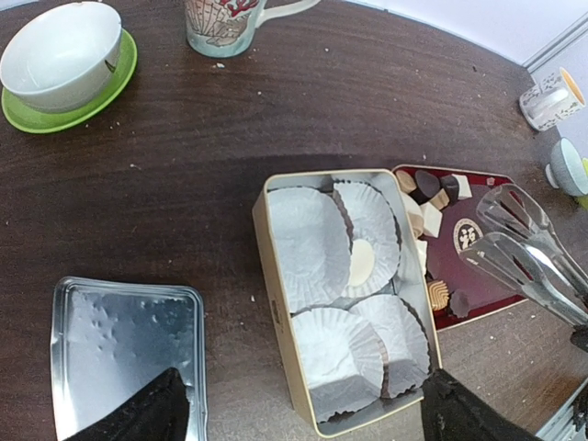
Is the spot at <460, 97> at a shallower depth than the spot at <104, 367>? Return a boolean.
False

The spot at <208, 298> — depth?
22.7 cm.

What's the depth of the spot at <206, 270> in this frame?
23.3 cm.

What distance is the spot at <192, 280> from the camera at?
22.8 cm.

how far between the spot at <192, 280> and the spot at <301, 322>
9.2 cm.

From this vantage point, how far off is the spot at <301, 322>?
23.7 cm.

